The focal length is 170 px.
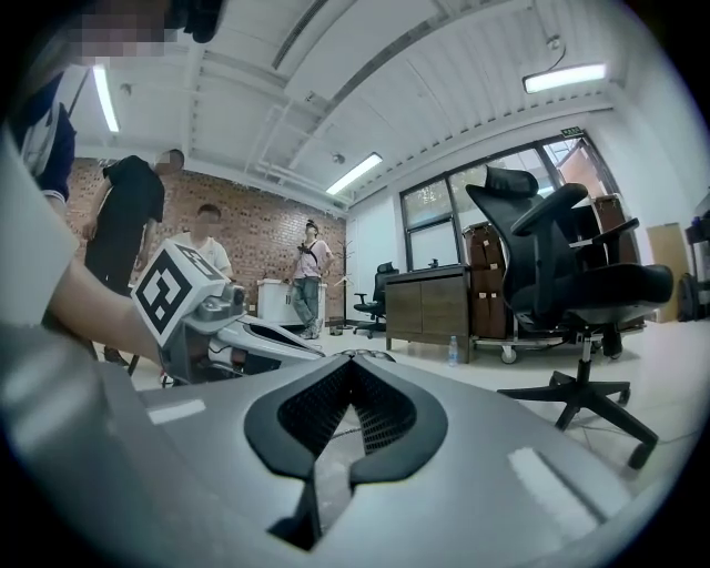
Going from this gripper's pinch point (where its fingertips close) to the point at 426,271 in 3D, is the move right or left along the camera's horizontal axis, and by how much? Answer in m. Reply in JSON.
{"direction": "right", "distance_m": 0.623}

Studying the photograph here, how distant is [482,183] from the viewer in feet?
6.722

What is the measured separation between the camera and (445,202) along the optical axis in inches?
97.91

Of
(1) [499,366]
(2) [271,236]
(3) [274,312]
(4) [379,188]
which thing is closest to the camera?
(1) [499,366]

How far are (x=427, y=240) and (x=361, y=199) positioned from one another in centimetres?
173.3

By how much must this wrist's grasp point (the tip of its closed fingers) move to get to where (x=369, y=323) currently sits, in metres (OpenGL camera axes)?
(0.268, -0.729, -2.709)

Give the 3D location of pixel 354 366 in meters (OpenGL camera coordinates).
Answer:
(0.000, -0.056, -0.098)

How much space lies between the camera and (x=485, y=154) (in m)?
1.897

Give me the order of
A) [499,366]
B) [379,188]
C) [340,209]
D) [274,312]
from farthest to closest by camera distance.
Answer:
[340,209] > [379,188] > [274,312] > [499,366]

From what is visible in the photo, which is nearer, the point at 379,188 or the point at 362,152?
the point at 362,152

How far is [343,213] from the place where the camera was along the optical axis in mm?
3795

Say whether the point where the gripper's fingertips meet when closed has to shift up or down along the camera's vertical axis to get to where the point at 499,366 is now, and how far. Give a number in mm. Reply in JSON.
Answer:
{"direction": "down", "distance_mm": 564}

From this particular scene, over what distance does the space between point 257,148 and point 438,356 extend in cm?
344.9

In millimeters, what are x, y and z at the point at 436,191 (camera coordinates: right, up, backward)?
(1451, 1540, -2610)

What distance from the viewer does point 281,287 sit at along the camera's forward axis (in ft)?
7.450

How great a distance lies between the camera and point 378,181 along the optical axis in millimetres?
3095

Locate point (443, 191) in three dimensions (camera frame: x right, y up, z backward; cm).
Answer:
(153.2, 150.4, -252.0)

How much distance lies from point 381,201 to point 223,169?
2928 millimetres

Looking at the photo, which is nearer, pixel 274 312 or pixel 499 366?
pixel 499 366

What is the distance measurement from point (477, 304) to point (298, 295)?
2.064 metres

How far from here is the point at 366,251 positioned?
328.5cm

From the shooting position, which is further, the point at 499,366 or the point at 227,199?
the point at 227,199

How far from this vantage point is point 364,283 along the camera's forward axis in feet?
10.574

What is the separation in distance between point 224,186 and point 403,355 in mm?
3453

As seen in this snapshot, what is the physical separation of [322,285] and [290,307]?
62.1 cm

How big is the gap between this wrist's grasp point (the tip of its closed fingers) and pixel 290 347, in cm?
8.0

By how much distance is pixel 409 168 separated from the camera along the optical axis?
256.6 centimetres
